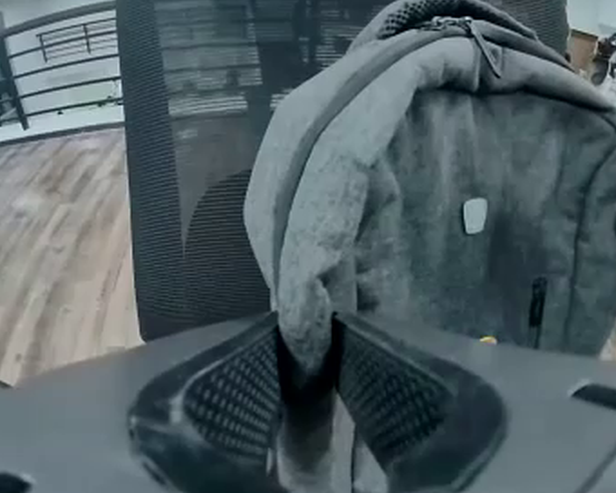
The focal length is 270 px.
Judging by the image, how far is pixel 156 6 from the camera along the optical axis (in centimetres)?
19.9

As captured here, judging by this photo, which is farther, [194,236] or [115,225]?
[115,225]

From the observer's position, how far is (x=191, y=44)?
0.220 meters

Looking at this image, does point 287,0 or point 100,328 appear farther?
point 100,328

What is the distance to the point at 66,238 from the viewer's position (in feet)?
3.801

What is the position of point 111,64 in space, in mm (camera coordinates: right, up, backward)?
(-1979, 1660, -1940)

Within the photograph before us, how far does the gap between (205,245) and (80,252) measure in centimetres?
126.0

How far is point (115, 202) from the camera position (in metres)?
1.380

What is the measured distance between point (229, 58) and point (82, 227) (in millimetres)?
1496

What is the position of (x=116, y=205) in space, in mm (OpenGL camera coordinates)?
(-1081, 181, -1365)

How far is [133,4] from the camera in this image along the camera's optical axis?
19.9cm

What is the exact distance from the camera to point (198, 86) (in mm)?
241

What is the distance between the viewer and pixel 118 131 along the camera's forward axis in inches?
78.49

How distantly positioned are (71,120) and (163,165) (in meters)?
2.884

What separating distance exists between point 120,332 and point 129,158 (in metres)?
0.877

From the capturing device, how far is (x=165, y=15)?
20.4cm

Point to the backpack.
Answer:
(531,234)
